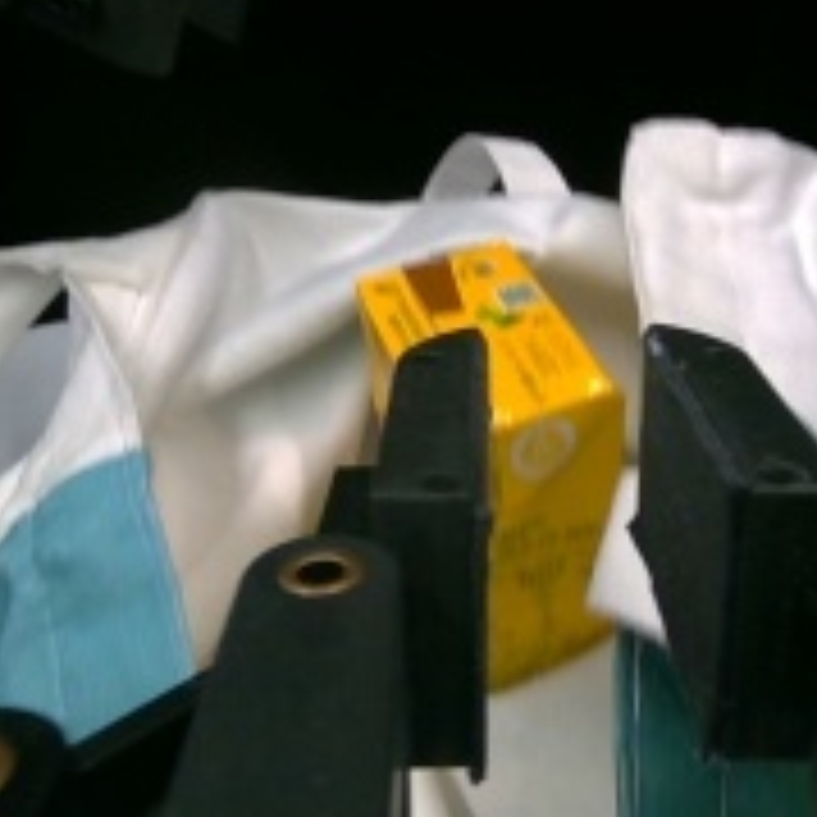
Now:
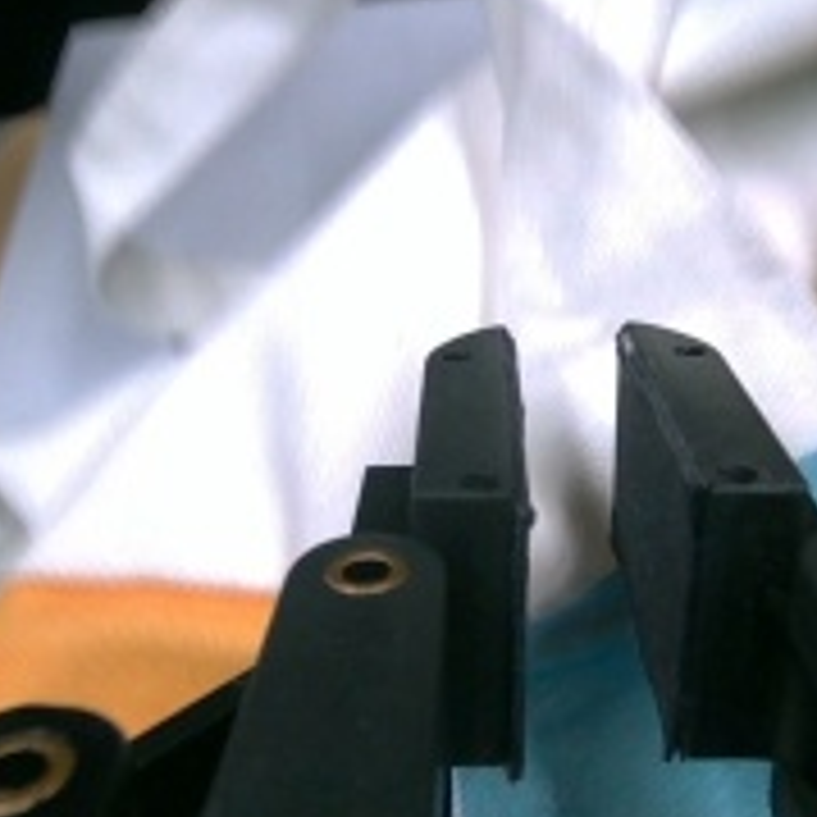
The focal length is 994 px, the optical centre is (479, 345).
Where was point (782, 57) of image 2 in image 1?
[277, 356]
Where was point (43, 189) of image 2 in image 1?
out of view
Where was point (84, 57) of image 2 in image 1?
out of view
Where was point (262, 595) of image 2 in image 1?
out of view
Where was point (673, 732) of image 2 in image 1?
on the gripper
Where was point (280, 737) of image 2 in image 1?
on the gripper
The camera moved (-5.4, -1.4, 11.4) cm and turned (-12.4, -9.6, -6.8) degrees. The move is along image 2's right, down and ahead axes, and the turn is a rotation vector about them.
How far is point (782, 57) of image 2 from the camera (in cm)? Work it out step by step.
Same point in image 1: (277, 356)
Lens distortion: small
With the camera's turn undone = (277, 356) rotated by (12.4, 9.6, 6.8) degrees = (457, 125)
Disparity in x = 457 − 782 = -325 px
Pixels from centre = 457 − 479 = -22 px
Depth = (focal length × move right − pixels from centre × move ahead) ÷ disparity = (994 × (-5.4) − (-22) × 11.4) ÷ (-325) = (-5367.6 − (-250.8)) ÷ (-325) = -5116.8 ÷ (-325) = 15.7 cm
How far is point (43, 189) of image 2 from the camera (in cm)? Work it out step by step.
Same point in image 1: out of view, so can't triangulate
Depth ≈ 26.7 cm
